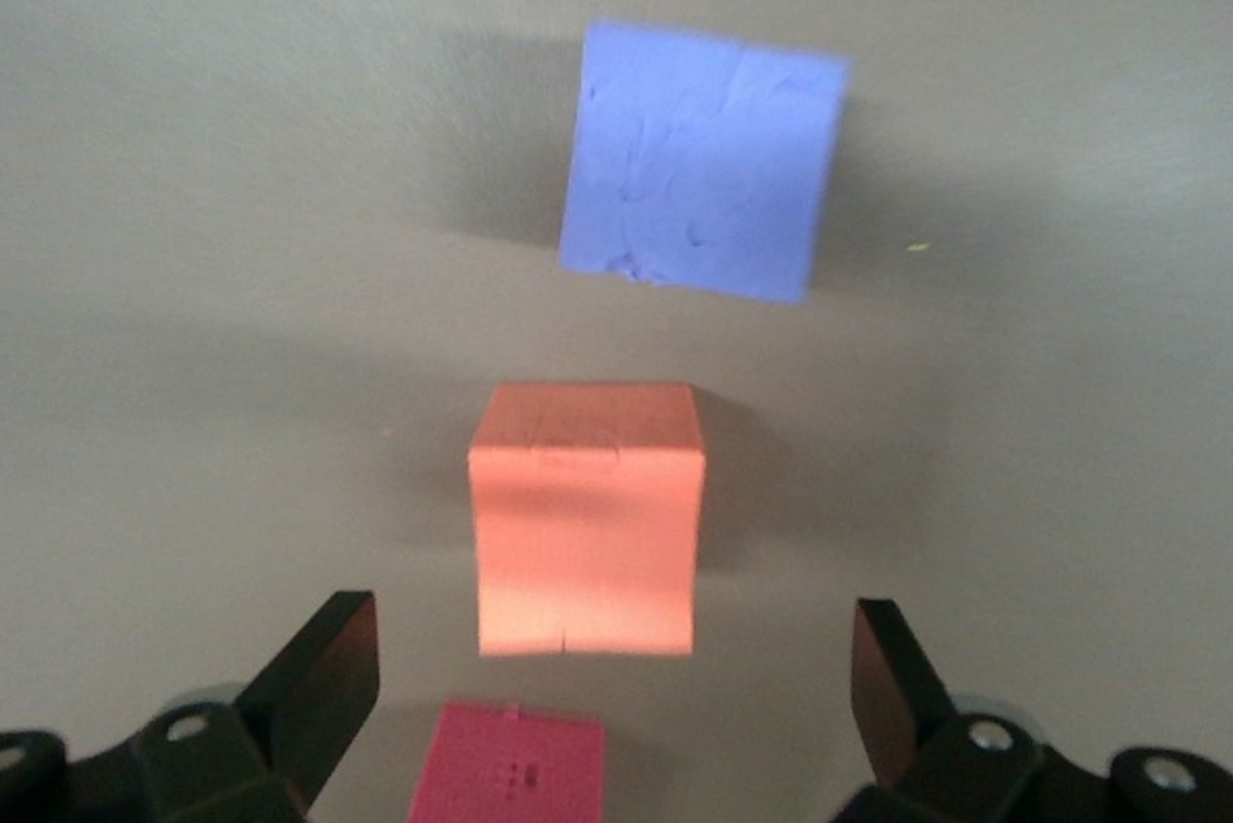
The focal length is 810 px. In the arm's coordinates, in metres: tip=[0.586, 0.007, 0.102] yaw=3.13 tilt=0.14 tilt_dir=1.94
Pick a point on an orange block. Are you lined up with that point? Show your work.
Orange block: pixel (588, 515)
Going straight down, the gripper lands at: (617, 524)
Gap right in the image ≈ -0.008 m
Gap up in the image ≈ 0.003 m
Image right, in the arm's axes = (cos(yaw), sin(yaw)) = (cos(3.13), sin(3.13)) = (-1.000, 0.012)
Image up, in the arm's axes = (-sin(yaw), cos(yaw)) = (-0.012, -1.000)
Move = gap right × image right + gap up × image up = -0.008 × (-1.000, 0.012) + 0.003 × (-0.012, -1.000) = (0.008, -0.003) m
Goal = tip + move = (0.586, 0.007) + (0.008, -0.003) = (0.594, 0.004) m
Distance to move = √(0.008² + (-0.003)²) = 0.009 m
Lined up (within 0.02 m)? 0.009 < 0.02, so yes
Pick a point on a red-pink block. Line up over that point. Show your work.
Red-pink block: pixel (513, 771)
Going straight down, the gripper lands at: (617, 524)
Gap right in the image ≈ -0.040 m
Gap up in the image ≈ -0.103 m
Image right, in the arm's axes = (cos(yaw), sin(yaw)) = (cos(3.13), sin(3.13)) = (-1.000, 0.012)
Image up, in the arm's axes = (-sin(yaw), cos(yaw)) = (-0.012, -1.000)
Move = gap right × image right + gap up × image up = -0.040 × (-1.000, 0.012) + (-0.103) × (-0.012, -1.000) = (0.041, 0.103) m
Goal = tip + move = (0.586, 0.007) + (0.041, 0.103) = (0.627, 0.110) m
Distance to move = √(0.041² + 0.103²) = 0.111 m
Lined up before moving (within 0.02 m)? 0.111 ≥ 0.02, so no
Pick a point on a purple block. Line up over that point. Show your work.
Purple block: pixel (707, 159)
Going straight down, the gripper lands at: (617, 524)
Gap right in the image ≈ 0.024 m
Gap up in the image ≈ 0.095 m
Image right, in the arm's axes = (cos(yaw), sin(yaw)) = (cos(3.13), sin(3.13)) = (-1.000, 0.012)
Image up, in the arm's axes = (-sin(yaw), cos(yaw)) = (-0.012, -1.000)
Move = gap right × image right + gap up × image up = 0.024 × (-1.000, 0.012) + 0.095 × (-0.012, -1.000) = (-0.025, -0.095) m
Goal = tip + move = (0.586, 0.007) + (-0.025, -0.095) = (0.561, -0.088) m
Distance to move = √((-0.025)² + (-0.095)²) = 0.098 m
Lined up before moving (within 0.02 m)? 0.098 ≥ 0.02, so no
